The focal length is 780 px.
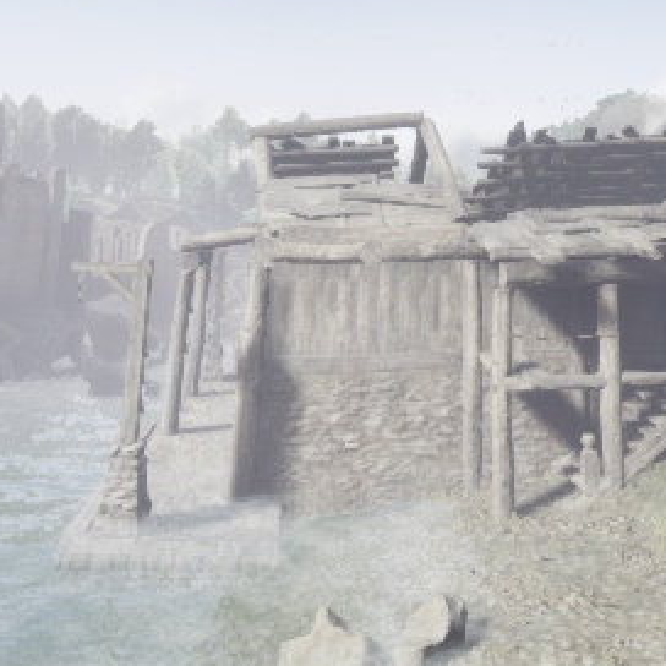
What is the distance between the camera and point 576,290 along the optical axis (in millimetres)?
18145

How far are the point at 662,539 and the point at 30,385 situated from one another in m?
29.5

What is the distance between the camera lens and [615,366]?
638 inches

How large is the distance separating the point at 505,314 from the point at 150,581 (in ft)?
27.0

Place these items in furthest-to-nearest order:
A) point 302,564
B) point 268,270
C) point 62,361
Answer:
point 62,361 → point 268,270 → point 302,564

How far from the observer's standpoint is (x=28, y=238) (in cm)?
5056

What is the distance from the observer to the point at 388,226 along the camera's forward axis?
1803 centimetres

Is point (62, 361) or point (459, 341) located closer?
point (459, 341)

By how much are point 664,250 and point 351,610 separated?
9.20 metres

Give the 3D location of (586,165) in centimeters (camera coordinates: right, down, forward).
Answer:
(811, -535, 2386)

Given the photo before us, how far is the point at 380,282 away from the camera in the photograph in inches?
712

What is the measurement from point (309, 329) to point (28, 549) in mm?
7093

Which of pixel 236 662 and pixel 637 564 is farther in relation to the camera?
pixel 637 564

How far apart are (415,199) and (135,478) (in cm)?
869

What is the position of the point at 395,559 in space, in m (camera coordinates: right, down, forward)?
(1.22, 3.93, 15.48)

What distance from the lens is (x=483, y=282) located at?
1821 centimetres

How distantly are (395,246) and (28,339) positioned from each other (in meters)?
33.3

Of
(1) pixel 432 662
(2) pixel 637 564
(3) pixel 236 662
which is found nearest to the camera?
(1) pixel 432 662

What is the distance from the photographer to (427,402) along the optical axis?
725 inches

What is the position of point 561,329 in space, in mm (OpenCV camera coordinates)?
(5405, -180, 18370)

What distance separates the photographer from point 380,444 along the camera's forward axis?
18475 millimetres

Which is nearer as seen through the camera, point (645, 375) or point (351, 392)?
point (645, 375)

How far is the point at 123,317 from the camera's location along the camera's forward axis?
146 ft
